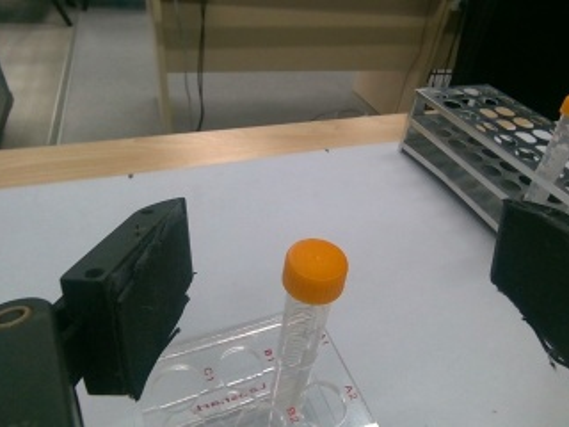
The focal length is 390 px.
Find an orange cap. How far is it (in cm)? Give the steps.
Pixel: (317, 265)
Opposite edges: (306, 303), (322, 241)
Size in the image = √((322 − 306)² + (303 − 241)²) = 64 px
Actual size ≈ 2.2 cm
Distance = focal length × actual size ÷ size in the image = 390 × 2.2 ÷ 64 = 13.4 cm
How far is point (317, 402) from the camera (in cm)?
14.1
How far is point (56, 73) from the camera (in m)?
2.136
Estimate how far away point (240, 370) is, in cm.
14.7
